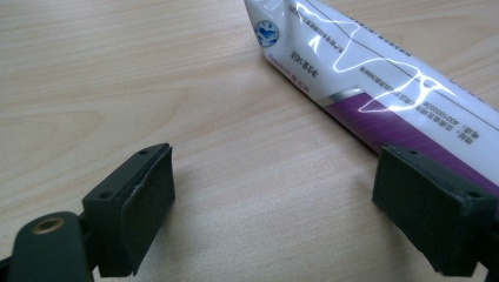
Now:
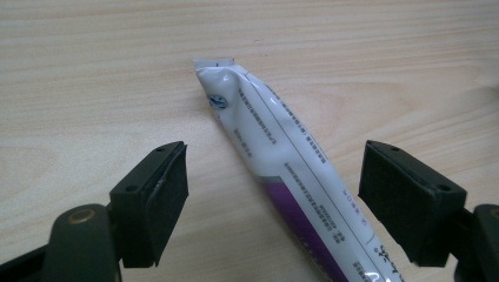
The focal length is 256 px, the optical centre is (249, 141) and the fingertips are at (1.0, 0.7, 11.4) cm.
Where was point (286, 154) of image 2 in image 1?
[359, 57]
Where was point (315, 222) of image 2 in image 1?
[424, 125]
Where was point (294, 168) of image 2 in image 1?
[374, 70]
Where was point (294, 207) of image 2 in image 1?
[385, 116]
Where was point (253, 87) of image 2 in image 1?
[306, 0]
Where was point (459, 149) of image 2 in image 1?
out of view
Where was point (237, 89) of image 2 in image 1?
[287, 7]
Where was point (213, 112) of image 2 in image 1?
[264, 54]
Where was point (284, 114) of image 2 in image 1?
[345, 19]
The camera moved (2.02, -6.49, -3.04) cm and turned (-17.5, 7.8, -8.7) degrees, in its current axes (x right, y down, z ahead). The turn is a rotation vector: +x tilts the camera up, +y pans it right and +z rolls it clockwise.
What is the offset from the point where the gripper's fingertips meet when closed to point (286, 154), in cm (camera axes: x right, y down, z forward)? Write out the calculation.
In image 1: (359, 57)
Lens distortion: small
With the camera's turn undone = (359, 57) rotated by (17.5, -7.8, 8.7) degrees = (351, -16)
Disparity in y = -16 − 154 = -170 px
Pixels from centre = -16 − 141 = -157 px
Depth = (focal length × move down − pixels from centre × move ahead) ÷ disparity = (256 × (-6.49) − (-157) × (-3.04)) ÷ (-170) = (-1661.44 − 477.28) ÷ (-170) = -2138.72 ÷ (-170) = 12.6 cm
Right of the camera = (x − centre x) × depth ÷ focal length = (286 − 249) × 12.6 ÷ 256 = 1.8 cm
Down from the camera = (y − centre y) × depth ÷ focal length = (154 − 141) × 12.6 ÷ 256 = 0.6 cm
Offset = (right, down, depth) − fingertips = (1.8, 0.6, 12.6) − (1.0, 0.7, 11.4) = (0.8, -0.1, 1.2) cm
Is that point where the fingertips would close? maybe
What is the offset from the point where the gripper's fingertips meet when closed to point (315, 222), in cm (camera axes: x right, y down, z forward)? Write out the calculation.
In image 1: (424, 125)
Lens distortion: small
With the camera's turn undone = (424, 125) rotated by (17.5, -7.8, 8.7) degrees = (390, 72)
Disparity in y = 72 − 222 = -150 px
Pixels from centre = 72 − 141 = -69 px
Depth = (focal length × move down − pixels from centre × move ahead) ÷ disparity = (256 × (-6.49) − (-69) × (-3.04)) ÷ (-150) = (-1661.44 − 209.76) ÷ (-150) = -1871.2 ÷ (-150) = 12.5 cm
Right of the camera = (x − centre x) × depth ÷ focal length = (315 − 249) × 12.5 ÷ 256 = 3.2 cm
Down from the camera = (y − centre y) × depth ÷ focal length = (222 − 141) × 12.5 ÷ 256 = 4.0 cm
Offset = (right, down, depth) − fingertips = (3.2, 4.0, 12.5) − (1.0, 0.7, 11.4) = (2.2, 3.3, 1.1) cm
Is that point where the fingertips would close? no
